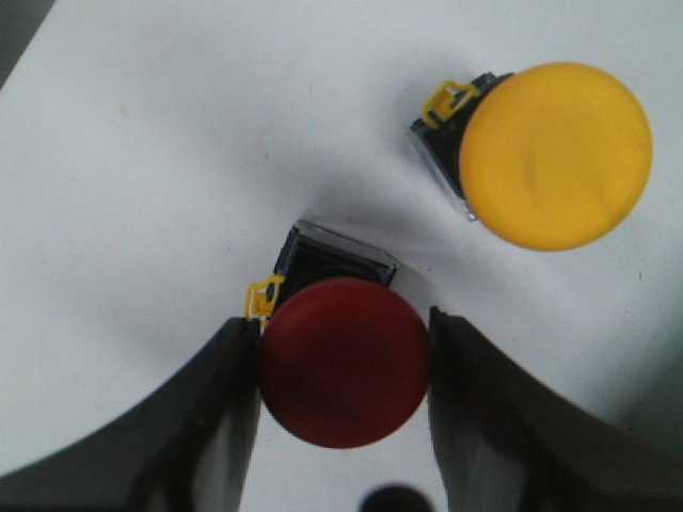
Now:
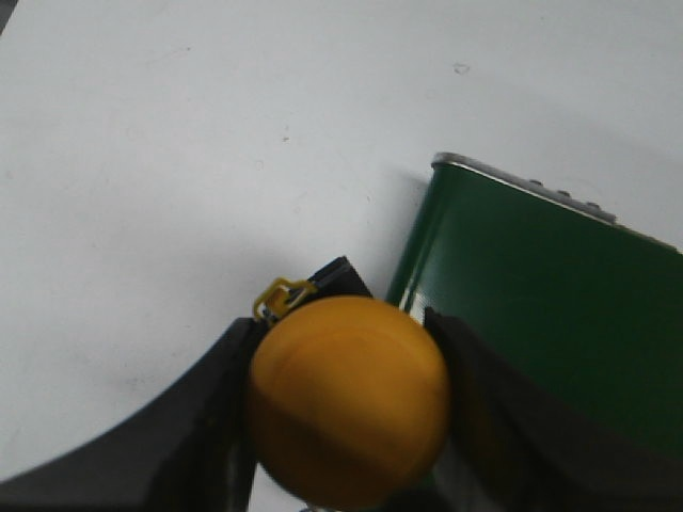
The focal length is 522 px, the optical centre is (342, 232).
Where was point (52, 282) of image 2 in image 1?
[167, 284]
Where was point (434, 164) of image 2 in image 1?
out of view
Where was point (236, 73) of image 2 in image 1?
[513, 29]
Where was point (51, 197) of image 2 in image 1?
[187, 163]
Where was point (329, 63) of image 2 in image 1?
[666, 49]
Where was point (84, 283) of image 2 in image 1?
[210, 296]
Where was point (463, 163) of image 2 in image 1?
out of view
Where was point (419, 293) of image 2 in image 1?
out of view
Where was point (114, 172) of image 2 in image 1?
[285, 147]
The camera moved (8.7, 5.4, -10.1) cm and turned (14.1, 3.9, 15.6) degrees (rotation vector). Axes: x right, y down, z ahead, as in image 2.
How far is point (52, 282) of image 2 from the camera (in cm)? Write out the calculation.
In image 1: (167, 284)
Lens distortion: small
Without the rotation = (167, 284) rotated by (-14.1, -3.9, -15.6) degrees = (154, 478)
Disparity in y = 478 - 282 = 196 px
Pixels from centre = 478 - 232 = 246 px
Depth = (focal length × move down - pixels from centre × move ahead) / disparity = (522 × 5.4 - 246 × (-10.1)) / 196 = (2818.8 - (-2484.6)) / 196 = 5303.4 / 196 = 27.1 cm
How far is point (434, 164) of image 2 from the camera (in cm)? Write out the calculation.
In image 1: out of view, so can't triangulate
Estimated depth ≈ 23.4 cm
